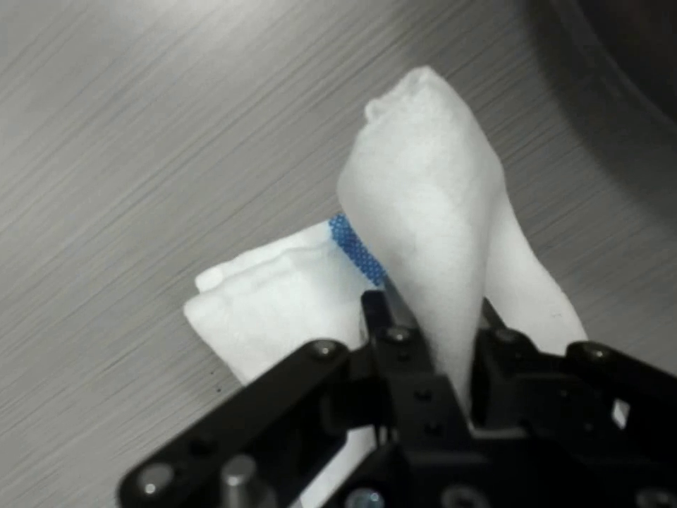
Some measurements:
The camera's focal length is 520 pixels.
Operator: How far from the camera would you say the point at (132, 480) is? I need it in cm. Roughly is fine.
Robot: 8 cm
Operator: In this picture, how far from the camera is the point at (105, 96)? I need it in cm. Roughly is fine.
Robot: 23 cm
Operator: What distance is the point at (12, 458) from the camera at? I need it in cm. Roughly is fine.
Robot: 29 cm
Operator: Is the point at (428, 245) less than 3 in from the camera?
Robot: no
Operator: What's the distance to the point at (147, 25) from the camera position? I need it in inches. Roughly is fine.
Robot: 9 in
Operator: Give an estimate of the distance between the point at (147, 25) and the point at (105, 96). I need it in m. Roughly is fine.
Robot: 0.04 m
